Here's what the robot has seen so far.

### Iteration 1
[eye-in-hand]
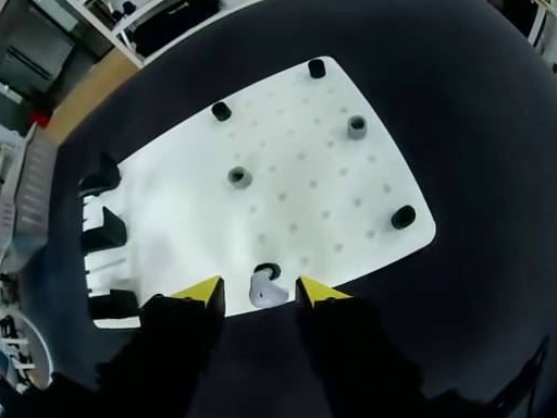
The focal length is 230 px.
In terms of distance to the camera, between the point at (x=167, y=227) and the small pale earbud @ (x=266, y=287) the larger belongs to the point at (x=167, y=227).

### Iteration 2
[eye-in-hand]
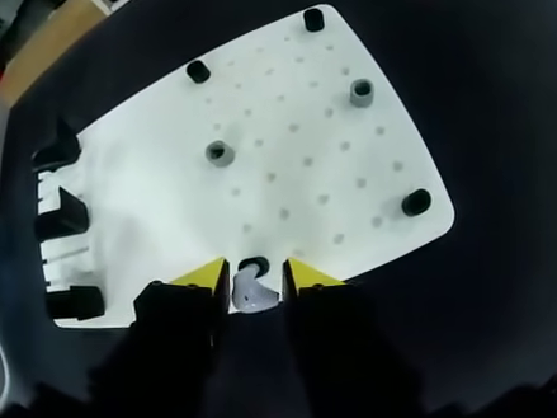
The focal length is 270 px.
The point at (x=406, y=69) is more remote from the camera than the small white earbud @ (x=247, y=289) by 3.2 centimetres.
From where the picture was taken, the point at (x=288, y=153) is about 13.4 centimetres away.
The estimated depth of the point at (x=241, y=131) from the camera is 14.2 centimetres.
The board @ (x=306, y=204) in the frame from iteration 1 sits 13.4 centimetres from the camera.

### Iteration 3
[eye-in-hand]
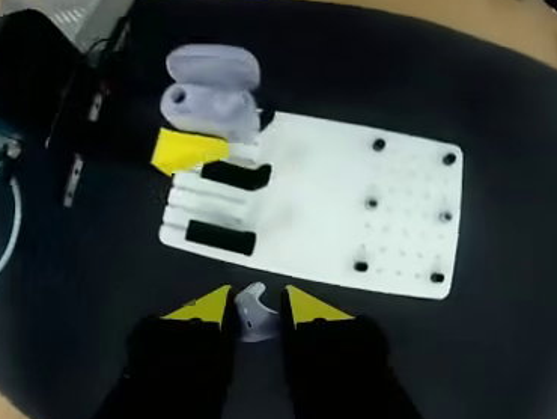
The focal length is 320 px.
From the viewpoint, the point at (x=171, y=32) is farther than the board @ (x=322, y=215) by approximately 6.0 centimetres.
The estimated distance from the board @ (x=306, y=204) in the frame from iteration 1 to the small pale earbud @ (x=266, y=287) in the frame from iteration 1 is 5.7 centimetres.
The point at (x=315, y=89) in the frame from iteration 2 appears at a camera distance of 13.5 centimetres.
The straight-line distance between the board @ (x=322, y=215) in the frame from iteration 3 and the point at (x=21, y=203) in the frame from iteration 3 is 39.0 centimetres.
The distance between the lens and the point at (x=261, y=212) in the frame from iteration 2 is 13.4 centimetres.
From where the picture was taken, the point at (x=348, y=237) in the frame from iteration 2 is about 12.3 centimetres away.
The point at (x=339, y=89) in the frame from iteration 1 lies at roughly 14.7 centimetres from the camera.
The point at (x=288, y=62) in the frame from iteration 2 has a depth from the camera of 14.1 centimetres.
